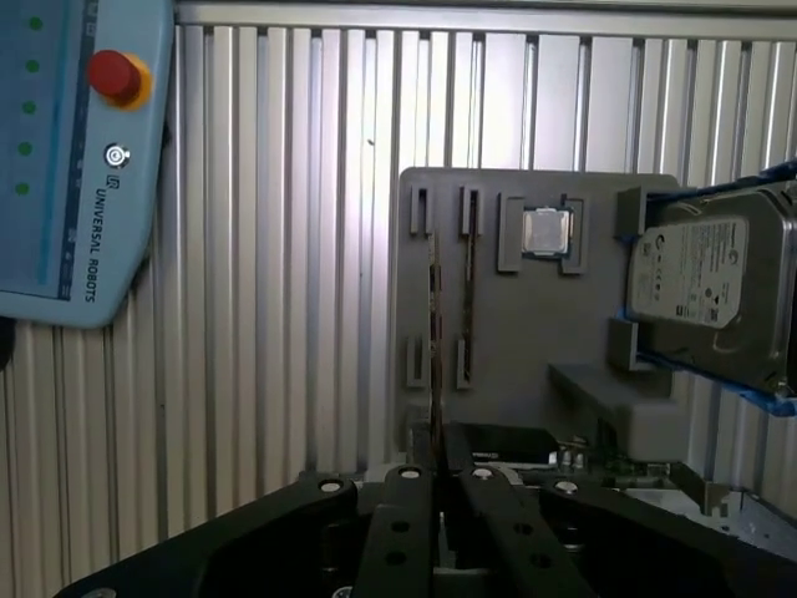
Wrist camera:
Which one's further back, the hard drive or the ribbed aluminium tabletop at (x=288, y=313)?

ribbed aluminium tabletop

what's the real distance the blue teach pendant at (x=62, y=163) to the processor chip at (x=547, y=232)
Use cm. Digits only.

34.2

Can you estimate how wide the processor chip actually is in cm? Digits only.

3.3

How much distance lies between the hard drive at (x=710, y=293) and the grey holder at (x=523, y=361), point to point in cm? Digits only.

13.8

